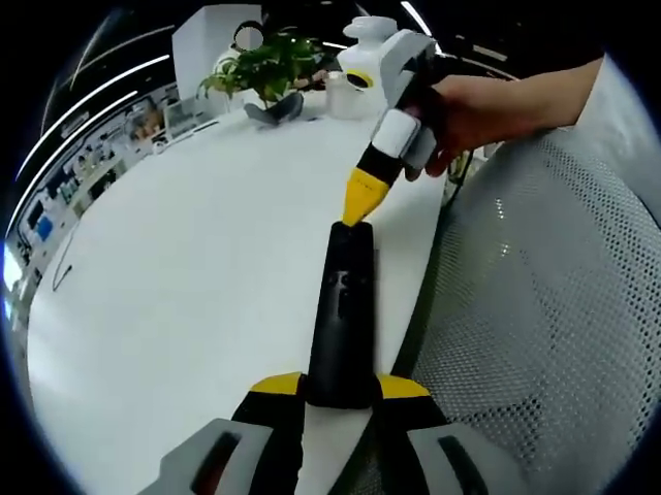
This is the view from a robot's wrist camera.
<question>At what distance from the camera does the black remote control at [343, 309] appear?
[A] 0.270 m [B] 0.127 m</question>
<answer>[B]</answer>
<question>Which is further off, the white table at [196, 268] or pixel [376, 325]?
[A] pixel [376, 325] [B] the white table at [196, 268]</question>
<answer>[B]</answer>
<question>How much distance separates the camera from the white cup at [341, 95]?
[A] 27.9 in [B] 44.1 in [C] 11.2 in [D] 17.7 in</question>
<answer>[D]</answer>
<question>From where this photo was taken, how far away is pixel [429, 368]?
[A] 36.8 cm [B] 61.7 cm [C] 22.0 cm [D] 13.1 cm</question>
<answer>[D]</answer>
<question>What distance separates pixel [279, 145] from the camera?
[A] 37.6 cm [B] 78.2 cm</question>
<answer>[A]</answer>
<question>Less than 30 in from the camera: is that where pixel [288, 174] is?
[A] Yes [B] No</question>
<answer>[A]</answer>
